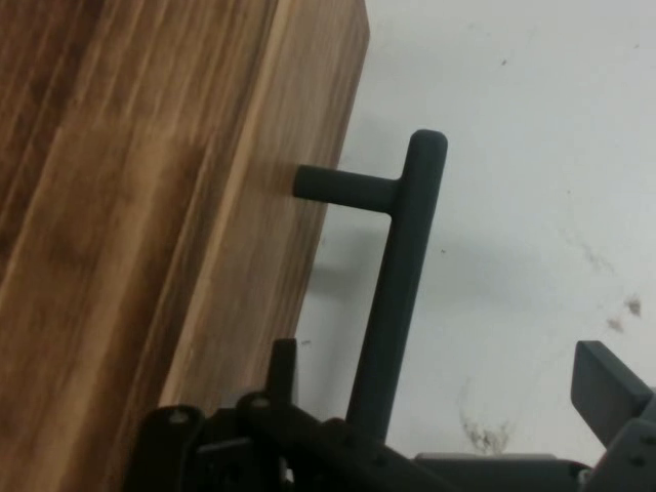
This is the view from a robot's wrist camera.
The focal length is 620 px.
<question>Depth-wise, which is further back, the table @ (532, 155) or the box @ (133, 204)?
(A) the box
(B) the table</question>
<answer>(B) the table</answer>
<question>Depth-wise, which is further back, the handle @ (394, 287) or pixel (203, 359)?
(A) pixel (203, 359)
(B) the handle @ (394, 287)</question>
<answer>(B) the handle @ (394, 287)</answer>
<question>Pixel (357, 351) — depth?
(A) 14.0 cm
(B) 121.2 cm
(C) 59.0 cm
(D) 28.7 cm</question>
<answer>(D) 28.7 cm</answer>
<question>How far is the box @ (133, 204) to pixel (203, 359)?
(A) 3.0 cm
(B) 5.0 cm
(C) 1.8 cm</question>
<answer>(B) 5.0 cm</answer>
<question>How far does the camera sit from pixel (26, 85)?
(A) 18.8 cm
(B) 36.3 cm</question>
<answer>(A) 18.8 cm</answer>
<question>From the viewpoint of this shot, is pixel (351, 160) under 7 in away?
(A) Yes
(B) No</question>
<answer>(B) No</answer>
